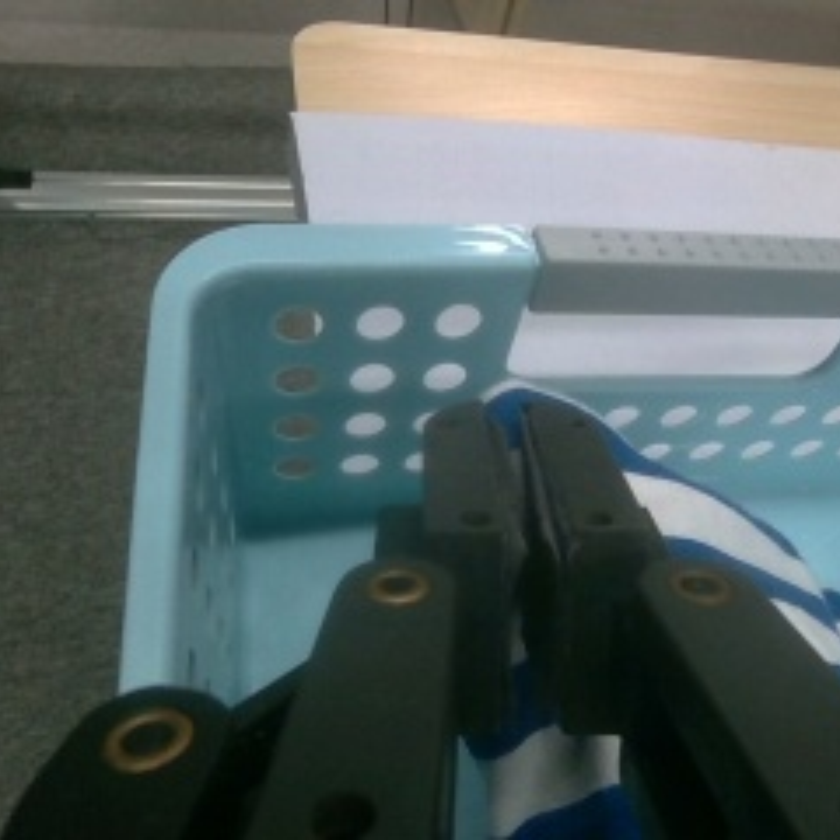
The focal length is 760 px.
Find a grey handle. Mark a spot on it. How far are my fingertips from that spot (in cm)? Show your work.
Where the fingertips would meet: pixel (495, 469), depth ≈ 11.4 cm
Grey handle: pixel (712, 274), depth ≈ 14.8 cm
Ahead = object depth - fingertip depth = 14.8 - 11.4 = 3.4 cm
Right of the fingertips ≈ 4.5 cm
Down from the fingertips ≈ -3.6 cm
Distance = √(ahead² + right² + down²) = √(3.4² + 4.5² + (-3.6)²) = 6.7 cm
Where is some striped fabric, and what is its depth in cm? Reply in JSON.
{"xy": [719, 533], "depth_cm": 11.1}
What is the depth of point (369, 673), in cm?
6.0
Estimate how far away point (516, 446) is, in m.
0.111
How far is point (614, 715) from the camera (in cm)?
7.9
